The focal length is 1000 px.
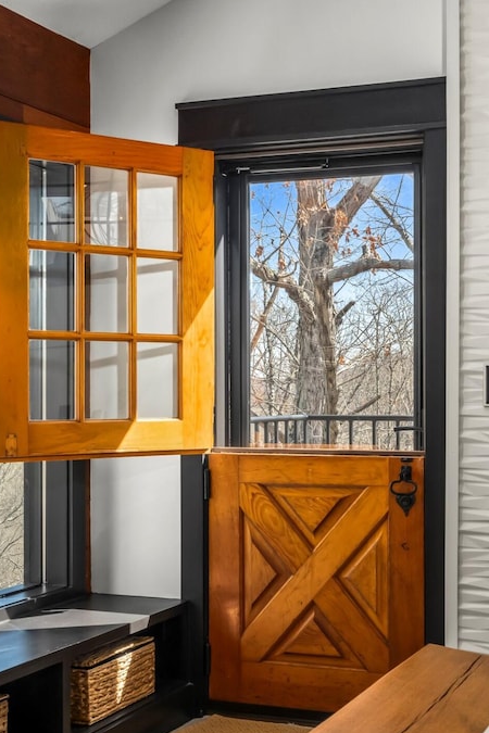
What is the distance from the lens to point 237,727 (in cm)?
357

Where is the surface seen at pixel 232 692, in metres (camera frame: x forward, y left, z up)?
(3.71, 0.05, -1.22)

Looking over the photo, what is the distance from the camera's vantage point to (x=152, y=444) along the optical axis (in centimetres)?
351

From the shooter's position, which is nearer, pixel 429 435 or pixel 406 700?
pixel 406 700

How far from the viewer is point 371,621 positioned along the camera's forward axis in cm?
357

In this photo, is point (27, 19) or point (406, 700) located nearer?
point (406, 700)

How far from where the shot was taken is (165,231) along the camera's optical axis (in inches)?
142

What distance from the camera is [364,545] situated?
11.8 ft

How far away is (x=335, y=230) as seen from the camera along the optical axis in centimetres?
376

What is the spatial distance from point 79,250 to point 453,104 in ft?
4.54

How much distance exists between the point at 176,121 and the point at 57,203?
0.71 m

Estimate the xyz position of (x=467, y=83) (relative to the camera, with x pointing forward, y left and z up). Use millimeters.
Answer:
(3511, -772, 982)

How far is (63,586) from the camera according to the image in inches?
148

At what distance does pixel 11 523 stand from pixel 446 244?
1.82 meters

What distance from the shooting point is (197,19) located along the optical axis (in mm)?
3805

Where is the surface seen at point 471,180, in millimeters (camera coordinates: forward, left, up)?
(3499, -783, 642)

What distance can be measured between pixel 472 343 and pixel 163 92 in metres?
1.51

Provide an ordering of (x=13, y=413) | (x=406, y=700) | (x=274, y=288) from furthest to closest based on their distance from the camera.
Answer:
(x=274, y=288), (x=13, y=413), (x=406, y=700)

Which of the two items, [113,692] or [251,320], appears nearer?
[113,692]

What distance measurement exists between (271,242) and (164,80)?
75 centimetres

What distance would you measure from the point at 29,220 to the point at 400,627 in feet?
6.23

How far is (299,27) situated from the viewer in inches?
145

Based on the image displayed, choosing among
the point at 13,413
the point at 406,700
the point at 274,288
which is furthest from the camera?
the point at 274,288
